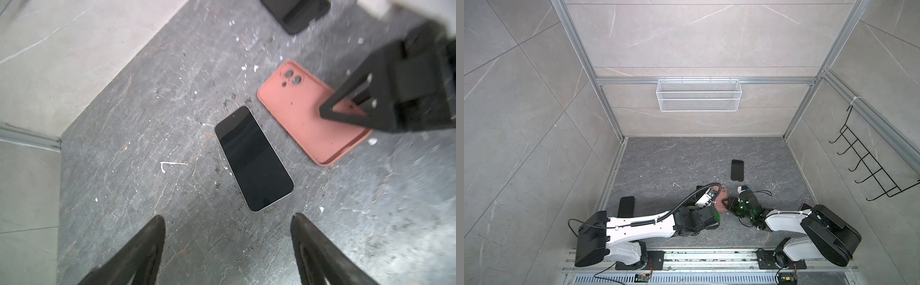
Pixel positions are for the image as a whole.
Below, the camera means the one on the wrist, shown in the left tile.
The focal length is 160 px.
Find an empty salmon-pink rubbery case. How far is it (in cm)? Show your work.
Location: (303, 116)
Endpoints: (274, 72), (348, 152)
Apparent span = √((348 - 274)² + (152 - 72)²) = 109 px
Physical span ≈ 16.0 cm
Distance from the camera = focal length × physical span / apparent span = 160 × 16.0 / 109 = 23.5 cm
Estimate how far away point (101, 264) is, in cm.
31.2
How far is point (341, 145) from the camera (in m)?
0.205
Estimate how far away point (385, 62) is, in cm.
12.7
